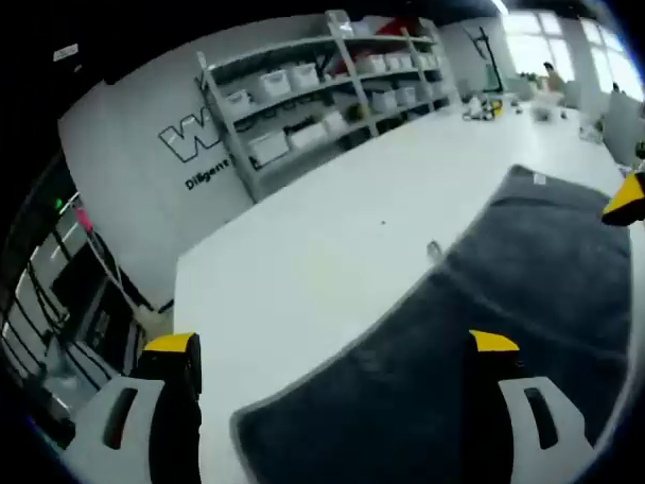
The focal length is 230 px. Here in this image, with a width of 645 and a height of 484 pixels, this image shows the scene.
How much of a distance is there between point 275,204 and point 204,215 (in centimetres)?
179.5

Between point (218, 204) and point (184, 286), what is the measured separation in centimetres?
193.5

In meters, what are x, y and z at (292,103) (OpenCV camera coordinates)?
(-0.382, -1.693, 2.380)

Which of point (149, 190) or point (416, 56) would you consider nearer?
point (149, 190)

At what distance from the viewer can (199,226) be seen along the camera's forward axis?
2173mm

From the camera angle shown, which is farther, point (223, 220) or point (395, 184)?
point (223, 220)

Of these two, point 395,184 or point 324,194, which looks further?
point 324,194

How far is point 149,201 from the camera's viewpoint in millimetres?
1759

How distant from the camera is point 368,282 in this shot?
0.32 metres

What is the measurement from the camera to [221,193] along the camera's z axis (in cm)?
223.9

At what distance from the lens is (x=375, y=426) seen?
0.15 m

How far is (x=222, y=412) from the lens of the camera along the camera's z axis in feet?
0.68

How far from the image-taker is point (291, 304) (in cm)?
34.1

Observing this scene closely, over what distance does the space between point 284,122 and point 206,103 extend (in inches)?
38.62

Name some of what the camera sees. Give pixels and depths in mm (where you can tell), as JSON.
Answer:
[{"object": "dark grey terry towel", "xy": [431, 349], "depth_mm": 193}, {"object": "white tabletop", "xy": [335, 238], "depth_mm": 447}, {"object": "white label", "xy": [538, 178]}]

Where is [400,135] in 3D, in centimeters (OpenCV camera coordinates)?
(38.2, -52.5, 97.7)

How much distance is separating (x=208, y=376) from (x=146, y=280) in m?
2.36

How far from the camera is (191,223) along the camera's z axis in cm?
210.4
